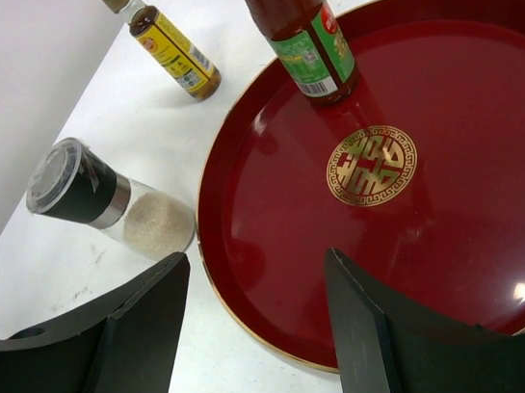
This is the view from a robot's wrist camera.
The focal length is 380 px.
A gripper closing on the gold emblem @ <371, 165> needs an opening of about 69 millimetres.
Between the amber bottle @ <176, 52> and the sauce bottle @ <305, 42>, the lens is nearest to the sauce bottle.
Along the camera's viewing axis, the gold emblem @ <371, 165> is 288 millimetres out.
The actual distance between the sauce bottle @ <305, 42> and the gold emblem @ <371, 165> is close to 103 millimetres.
